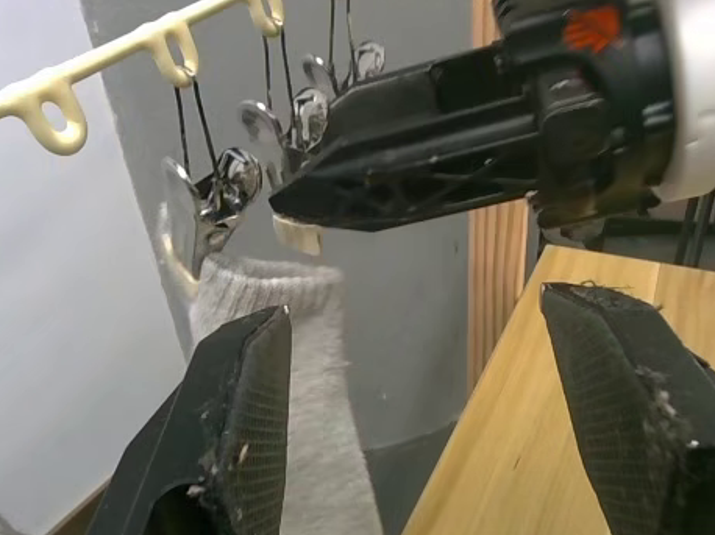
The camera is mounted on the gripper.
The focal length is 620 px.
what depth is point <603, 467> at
0.080 meters
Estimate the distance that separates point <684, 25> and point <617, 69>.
0.017 meters
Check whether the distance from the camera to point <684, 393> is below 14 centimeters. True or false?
True
